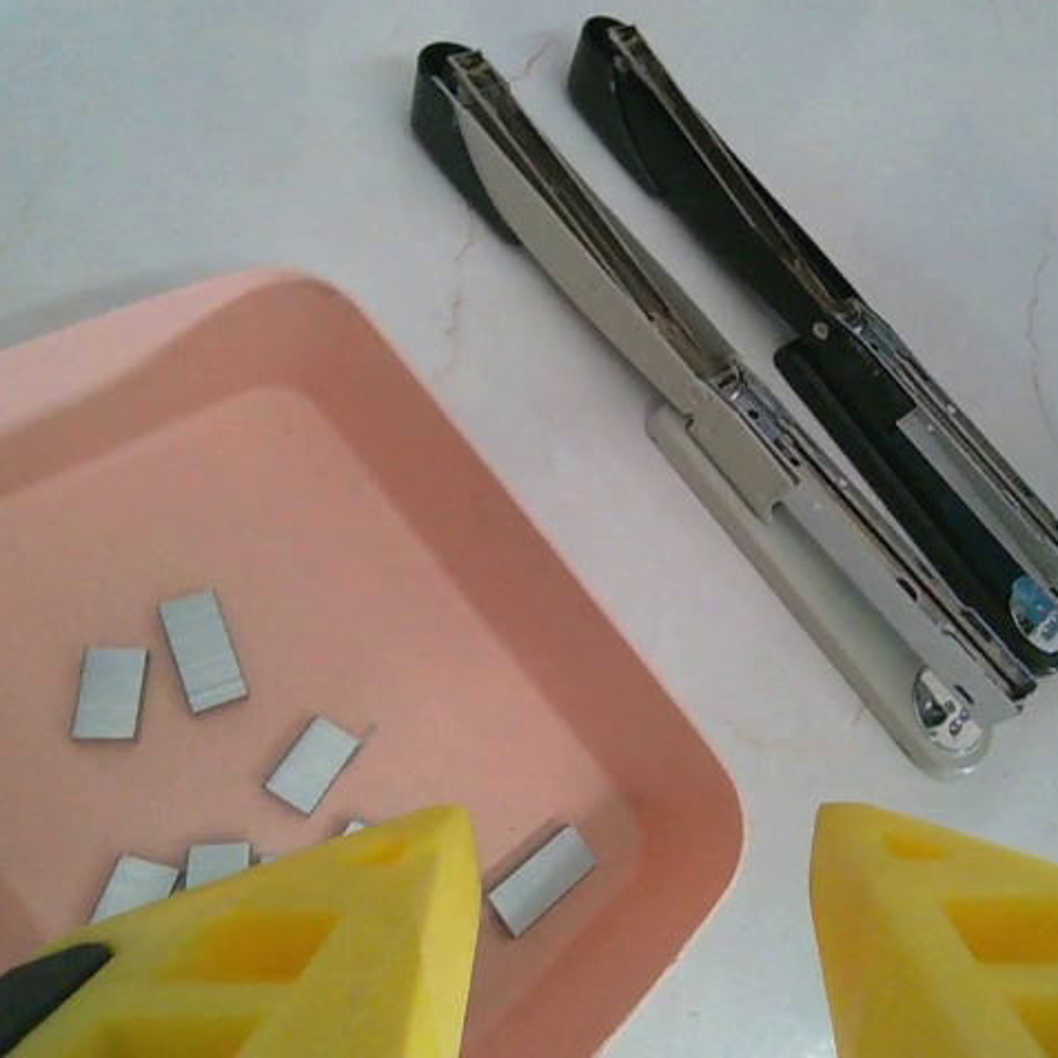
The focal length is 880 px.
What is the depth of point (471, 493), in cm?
21.3
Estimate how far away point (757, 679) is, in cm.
26.4
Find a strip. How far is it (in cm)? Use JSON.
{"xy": [564, 859], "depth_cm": 21.3}
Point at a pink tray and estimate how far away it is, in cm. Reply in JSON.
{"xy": [227, 435], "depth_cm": 22.6}
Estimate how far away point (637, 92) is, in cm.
31.2
